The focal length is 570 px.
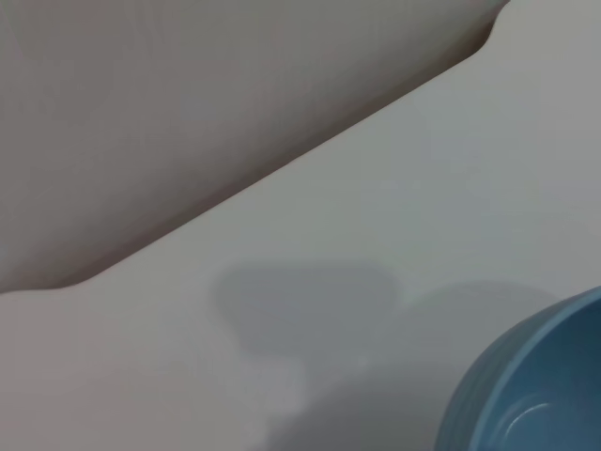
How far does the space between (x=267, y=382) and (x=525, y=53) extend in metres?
0.290

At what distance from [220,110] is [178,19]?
7.7 cm

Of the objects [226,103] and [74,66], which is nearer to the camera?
[74,66]

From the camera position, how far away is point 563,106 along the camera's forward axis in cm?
37.9

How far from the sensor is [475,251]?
1.090 ft

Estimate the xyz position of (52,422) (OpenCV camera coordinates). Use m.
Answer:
(-0.127, 0.102, 0.304)

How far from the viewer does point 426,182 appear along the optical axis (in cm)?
35.9

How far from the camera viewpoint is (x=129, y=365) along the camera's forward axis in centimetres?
31.6

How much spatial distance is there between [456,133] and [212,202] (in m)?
0.179

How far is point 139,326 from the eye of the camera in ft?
1.074

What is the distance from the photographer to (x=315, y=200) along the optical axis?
1.181 feet

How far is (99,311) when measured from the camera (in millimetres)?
335

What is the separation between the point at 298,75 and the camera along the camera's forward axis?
1.221ft

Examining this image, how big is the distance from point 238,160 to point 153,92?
0.103 meters

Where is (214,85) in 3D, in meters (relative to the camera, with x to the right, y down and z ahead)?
(-0.046, -0.083, 0.334)

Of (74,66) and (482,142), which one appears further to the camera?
(482,142)

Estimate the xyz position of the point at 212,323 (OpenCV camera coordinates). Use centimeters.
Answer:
(-4.6, 5.4, 32.4)

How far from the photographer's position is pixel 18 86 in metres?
0.263

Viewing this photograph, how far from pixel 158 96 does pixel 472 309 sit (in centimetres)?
20.8

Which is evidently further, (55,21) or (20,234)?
(20,234)
